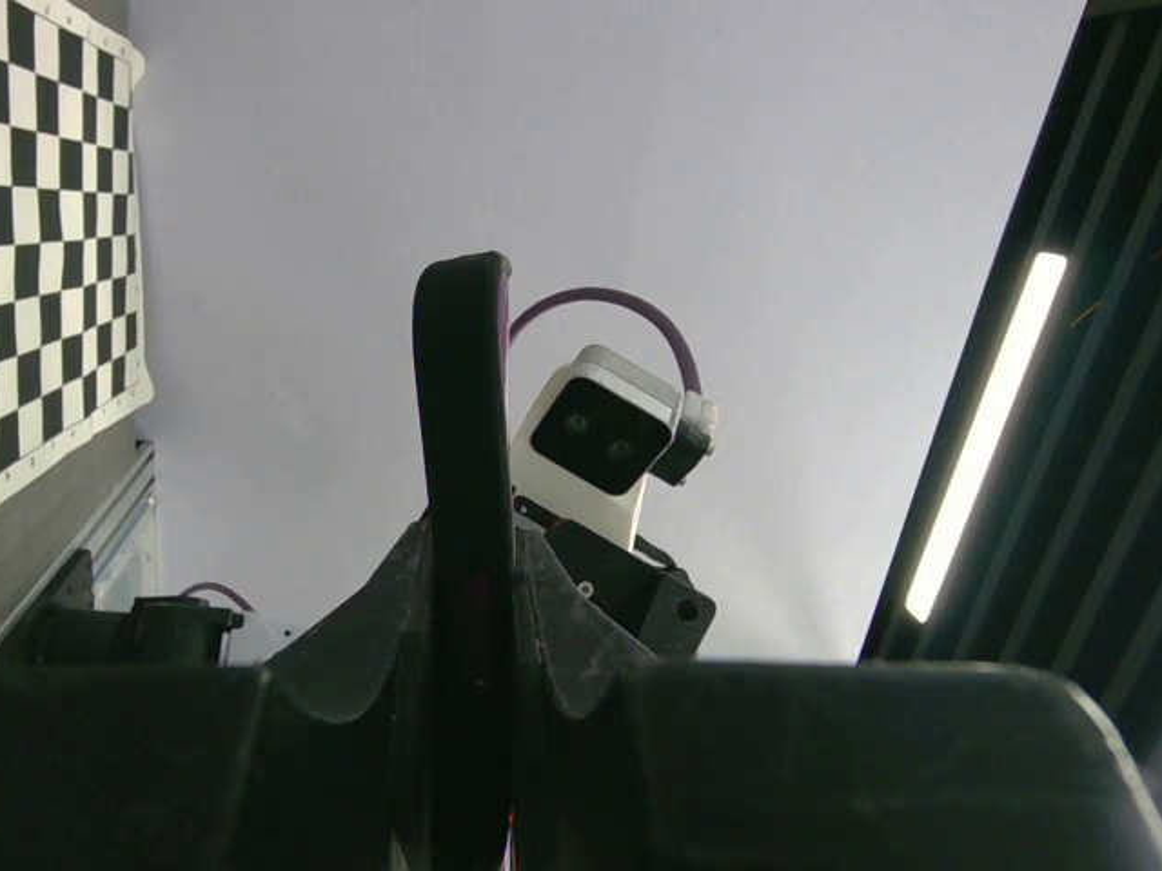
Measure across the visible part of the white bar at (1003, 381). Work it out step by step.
True size ≈ 121.4 cm
Opposite edges: (912, 616), (1053, 255)
Size in the image = sqrt((1053 - 912)^2 + (616 - 255)^2) = 388 px
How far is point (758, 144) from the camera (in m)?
0.804
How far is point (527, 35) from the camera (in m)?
0.751
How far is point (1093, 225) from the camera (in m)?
2.053
